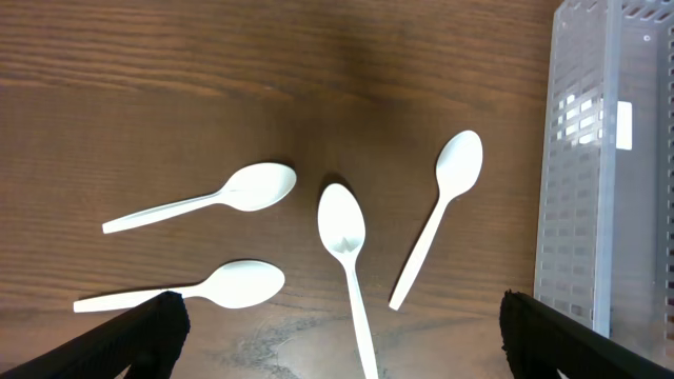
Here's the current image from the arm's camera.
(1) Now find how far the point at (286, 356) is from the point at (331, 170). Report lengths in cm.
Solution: 15.8 cm
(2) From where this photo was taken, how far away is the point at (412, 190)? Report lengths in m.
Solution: 0.298 m
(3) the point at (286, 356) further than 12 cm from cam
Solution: yes
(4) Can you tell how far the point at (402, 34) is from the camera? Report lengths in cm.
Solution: 31.9 cm
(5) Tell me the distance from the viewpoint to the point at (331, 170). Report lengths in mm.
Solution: 298 mm
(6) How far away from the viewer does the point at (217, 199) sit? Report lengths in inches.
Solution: 11.3 in
